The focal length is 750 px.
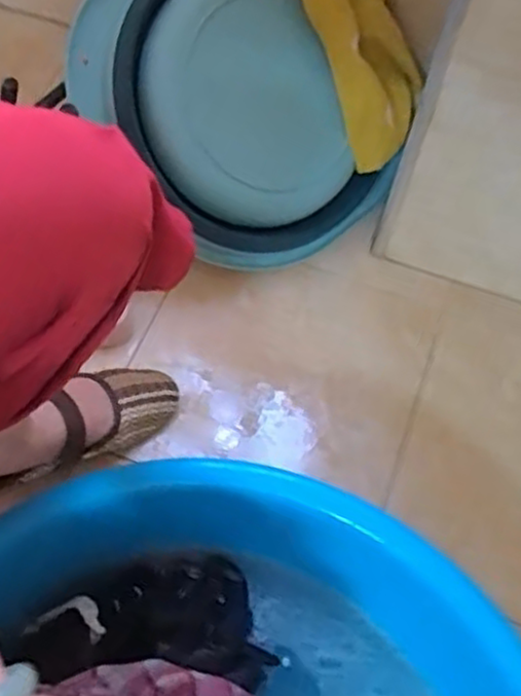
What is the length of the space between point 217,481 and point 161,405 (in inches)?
7.61

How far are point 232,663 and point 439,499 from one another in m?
0.28

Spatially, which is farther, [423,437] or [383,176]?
[383,176]

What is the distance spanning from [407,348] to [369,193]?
184 millimetres

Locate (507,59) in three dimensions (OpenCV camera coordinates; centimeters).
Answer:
(20.4, -24.4, 64.0)

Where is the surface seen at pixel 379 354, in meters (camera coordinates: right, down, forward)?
(0.125, 0.005, 0.830)

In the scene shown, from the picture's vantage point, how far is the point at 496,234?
0.81 metres

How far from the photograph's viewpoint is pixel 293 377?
31.88 inches

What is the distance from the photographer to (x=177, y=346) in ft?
2.65

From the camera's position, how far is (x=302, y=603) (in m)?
0.62

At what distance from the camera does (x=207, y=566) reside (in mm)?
623

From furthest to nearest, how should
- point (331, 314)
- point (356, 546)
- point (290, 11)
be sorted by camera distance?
1. point (331, 314)
2. point (290, 11)
3. point (356, 546)

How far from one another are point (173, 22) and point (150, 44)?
3.1 cm

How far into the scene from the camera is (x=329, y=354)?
2.707 feet

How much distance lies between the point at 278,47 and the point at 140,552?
490 millimetres

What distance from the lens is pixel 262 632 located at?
0.60 m

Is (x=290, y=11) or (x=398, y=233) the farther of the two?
(x=398, y=233)

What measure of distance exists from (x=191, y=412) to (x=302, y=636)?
0.26 meters

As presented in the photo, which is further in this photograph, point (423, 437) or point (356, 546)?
point (423, 437)

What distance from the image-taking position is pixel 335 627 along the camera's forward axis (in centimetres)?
61.7

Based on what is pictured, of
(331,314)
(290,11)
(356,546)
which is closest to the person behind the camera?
(356,546)

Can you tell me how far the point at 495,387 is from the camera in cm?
83.5

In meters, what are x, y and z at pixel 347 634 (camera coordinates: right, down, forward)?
(0.065, 0.223, 0.615)
